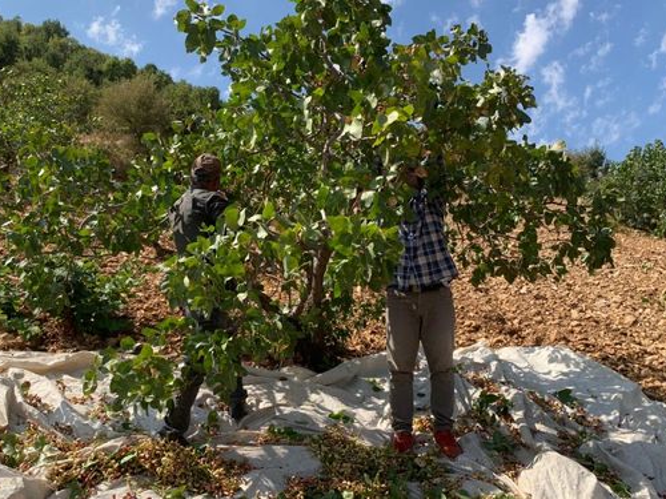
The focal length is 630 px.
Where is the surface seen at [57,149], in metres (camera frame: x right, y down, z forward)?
(-1.29, -0.47, 2.88)

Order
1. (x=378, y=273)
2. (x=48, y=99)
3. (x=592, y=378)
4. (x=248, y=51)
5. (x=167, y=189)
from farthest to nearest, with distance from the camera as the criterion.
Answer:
1. (x=48, y=99)
2. (x=592, y=378)
3. (x=167, y=189)
4. (x=248, y=51)
5. (x=378, y=273)

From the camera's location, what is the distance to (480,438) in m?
3.04

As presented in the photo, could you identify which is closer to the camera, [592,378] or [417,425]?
[417,425]

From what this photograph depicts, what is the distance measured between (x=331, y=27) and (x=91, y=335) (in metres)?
2.69

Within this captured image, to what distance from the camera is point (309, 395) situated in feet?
11.1

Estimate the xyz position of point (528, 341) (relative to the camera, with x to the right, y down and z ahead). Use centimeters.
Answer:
(156, 74, 510)

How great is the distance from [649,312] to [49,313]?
18.0 feet

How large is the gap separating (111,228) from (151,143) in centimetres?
56

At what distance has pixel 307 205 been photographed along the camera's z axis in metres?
2.69

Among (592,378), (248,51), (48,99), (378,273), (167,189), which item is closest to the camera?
(378,273)

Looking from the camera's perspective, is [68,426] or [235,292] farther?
[68,426]

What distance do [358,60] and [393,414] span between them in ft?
5.14

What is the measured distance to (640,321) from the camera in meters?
5.94

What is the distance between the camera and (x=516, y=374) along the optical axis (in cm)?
388

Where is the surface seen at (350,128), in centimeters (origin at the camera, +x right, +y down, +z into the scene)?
(6, -38, 197)

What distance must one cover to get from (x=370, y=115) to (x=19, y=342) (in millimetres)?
2923

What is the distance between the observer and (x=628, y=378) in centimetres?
432

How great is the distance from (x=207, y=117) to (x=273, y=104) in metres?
1.43

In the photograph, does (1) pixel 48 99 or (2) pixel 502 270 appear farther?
(1) pixel 48 99

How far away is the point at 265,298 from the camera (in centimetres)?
369

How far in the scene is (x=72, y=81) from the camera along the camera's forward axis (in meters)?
21.4

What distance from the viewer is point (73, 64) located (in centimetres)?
3246
